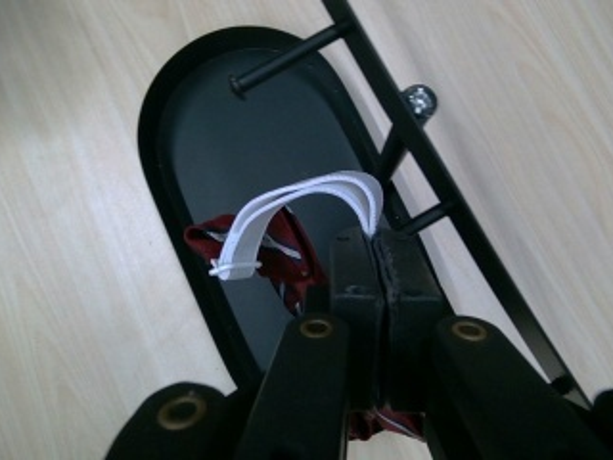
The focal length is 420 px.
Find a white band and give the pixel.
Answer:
[249, 234]

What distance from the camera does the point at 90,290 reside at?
31.9 cm

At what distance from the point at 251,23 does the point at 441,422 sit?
0.336m

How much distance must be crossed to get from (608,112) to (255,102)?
27.1cm

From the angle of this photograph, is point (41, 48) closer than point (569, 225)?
No

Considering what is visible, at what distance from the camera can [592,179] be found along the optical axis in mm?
303

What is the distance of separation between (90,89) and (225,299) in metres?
0.198

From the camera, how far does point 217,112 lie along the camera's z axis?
32.3 cm

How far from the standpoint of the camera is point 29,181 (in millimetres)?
331

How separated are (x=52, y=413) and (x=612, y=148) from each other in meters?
0.462

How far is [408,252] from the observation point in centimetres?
9.1

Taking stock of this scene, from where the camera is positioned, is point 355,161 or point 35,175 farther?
point 35,175

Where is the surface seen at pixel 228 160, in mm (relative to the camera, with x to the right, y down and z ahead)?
(-58, -53, 318)

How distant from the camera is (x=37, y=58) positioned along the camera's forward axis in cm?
34.1

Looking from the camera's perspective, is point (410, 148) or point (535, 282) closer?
point (410, 148)

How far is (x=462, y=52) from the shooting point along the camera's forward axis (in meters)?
0.318

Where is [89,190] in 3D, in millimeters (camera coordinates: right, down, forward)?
(-166, -30, 327)

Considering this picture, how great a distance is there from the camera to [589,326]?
29.4cm
